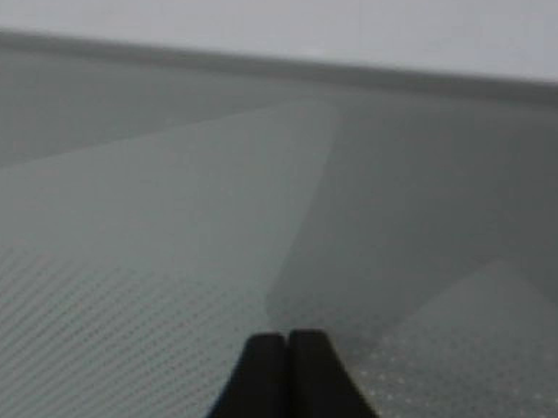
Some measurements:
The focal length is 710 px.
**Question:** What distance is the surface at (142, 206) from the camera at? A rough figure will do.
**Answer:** 12 centimetres.

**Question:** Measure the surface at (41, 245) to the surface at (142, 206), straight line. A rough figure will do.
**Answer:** 2 centimetres.

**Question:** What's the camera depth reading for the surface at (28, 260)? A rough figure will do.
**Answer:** 13 centimetres.

